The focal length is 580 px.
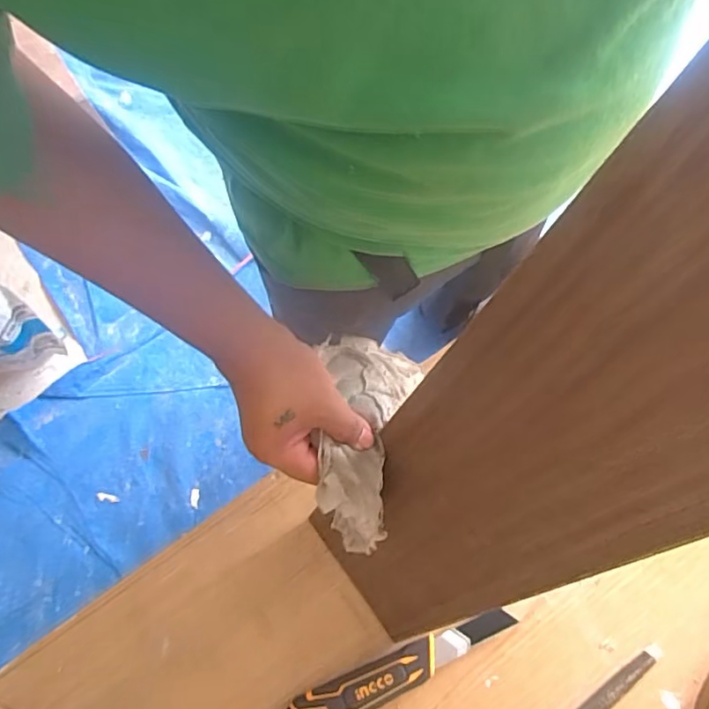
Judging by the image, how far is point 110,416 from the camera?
4.250ft

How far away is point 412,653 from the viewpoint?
1.774 feet

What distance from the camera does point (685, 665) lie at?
0.535m

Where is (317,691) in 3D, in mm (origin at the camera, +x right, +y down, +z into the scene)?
(-35, 329, 540)

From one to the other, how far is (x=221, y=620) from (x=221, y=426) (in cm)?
71.0

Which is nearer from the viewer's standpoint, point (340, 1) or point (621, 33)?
point (340, 1)

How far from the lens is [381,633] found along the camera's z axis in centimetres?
56.4

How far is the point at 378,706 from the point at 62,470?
3.206 feet

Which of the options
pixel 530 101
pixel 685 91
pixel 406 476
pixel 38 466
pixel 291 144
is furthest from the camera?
pixel 38 466

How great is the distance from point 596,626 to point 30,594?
1.143 metres

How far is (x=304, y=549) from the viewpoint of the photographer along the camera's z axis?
1.944 ft

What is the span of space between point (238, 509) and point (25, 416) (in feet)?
2.943

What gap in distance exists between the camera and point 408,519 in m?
0.432

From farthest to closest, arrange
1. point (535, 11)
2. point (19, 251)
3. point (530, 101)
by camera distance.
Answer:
point (19, 251) > point (530, 101) > point (535, 11)

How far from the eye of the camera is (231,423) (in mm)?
1271

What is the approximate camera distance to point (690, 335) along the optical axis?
222 millimetres

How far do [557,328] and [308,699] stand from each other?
45.9 cm

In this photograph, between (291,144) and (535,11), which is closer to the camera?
(535,11)

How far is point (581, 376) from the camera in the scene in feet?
0.883

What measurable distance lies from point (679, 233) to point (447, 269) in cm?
31.9

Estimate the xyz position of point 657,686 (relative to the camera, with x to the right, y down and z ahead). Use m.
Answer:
(0.303, 0.332, 0.531)

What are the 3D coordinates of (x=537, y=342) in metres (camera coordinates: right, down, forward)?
(0.092, -0.005, 0.281)

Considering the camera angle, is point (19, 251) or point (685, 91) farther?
point (19, 251)
